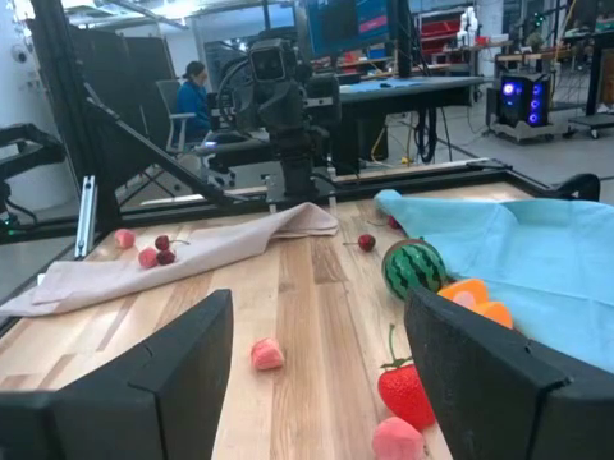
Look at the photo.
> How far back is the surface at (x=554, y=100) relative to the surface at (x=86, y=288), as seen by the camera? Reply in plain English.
421.5 centimeters farther.
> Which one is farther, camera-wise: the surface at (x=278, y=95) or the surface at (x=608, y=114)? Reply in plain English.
That's the surface at (x=608, y=114).
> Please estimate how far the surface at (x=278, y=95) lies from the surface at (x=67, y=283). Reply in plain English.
It comes to 37.4 centimeters.
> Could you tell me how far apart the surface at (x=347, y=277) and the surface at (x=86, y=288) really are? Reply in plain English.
About 32.7 centimeters apart.
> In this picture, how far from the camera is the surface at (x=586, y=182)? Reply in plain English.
60.7 centimeters.
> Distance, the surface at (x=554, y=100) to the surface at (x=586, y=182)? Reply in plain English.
Somewhere around 491.7 centimeters.
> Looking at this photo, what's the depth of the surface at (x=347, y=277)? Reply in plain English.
Estimated at 48.7 centimeters.
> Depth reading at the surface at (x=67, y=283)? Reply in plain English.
It's about 52.7 centimeters away.
